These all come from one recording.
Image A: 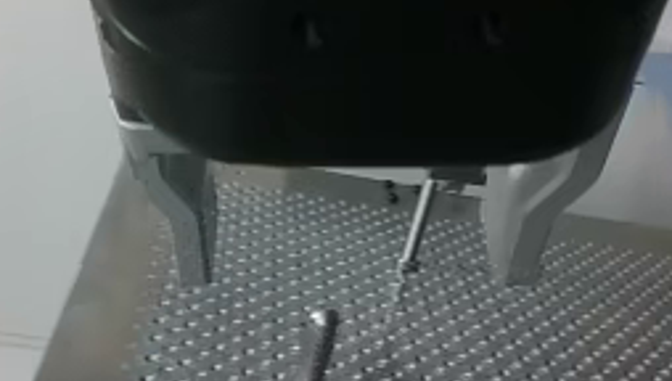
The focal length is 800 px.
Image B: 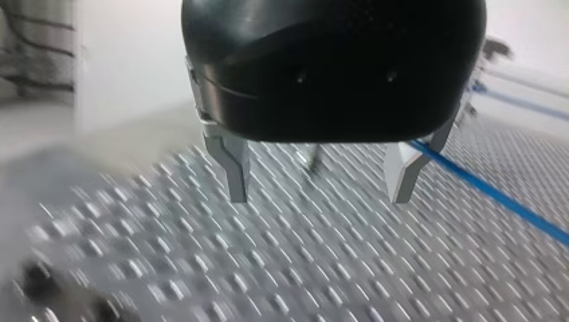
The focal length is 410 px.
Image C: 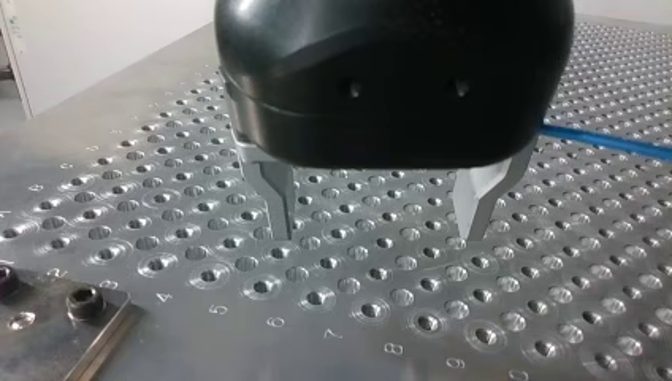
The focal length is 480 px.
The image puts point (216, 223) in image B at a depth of twenty-two centimetres.
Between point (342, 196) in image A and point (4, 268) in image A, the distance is eighty-four centimetres.
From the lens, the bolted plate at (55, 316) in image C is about fifteen centimetres away.
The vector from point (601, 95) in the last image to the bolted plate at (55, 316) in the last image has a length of forty centimetres.
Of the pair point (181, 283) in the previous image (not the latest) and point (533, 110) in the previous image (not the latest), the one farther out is point (533, 110) in the previous image (not the latest).
